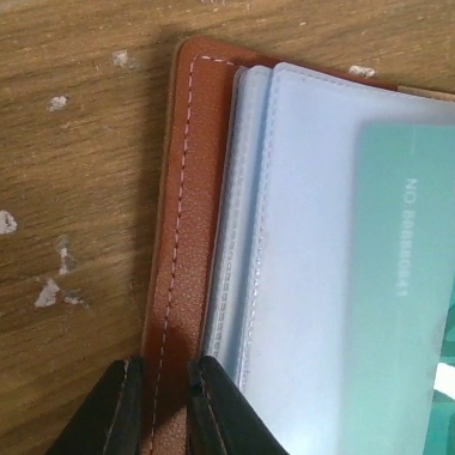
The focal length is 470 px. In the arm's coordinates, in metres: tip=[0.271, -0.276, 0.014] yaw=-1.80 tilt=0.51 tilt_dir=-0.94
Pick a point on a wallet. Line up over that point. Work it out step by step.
Wallet: at (216, 273)
Spot straight below the gripper: (160, 387)
Gap right in the picture ≈ 0.011 m
Gap up in the picture ≈ 0.023 m
Picture right, in the arm's axes = (cos(yaw), sin(yaw)) = (cos(-1.80), sin(-1.80)) = (-0.227, -0.974)
Picture up, in the arm's axes = (-sin(yaw), cos(yaw)) = (0.974, -0.227)
Move = gap right × picture right + gap up × picture up = 0.011 × (-0.227, -0.974) + 0.023 × (0.974, -0.227) = (0.020, -0.016) m
Goal = tip + move = (0.271, -0.276) + (0.020, -0.016) = (0.291, -0.292) m
Length of the move = √(0.020² + (-0.016)²) = 0.026 m
Lined up already (within 0.02 m)? 0.026 ≥ 0.02, so no
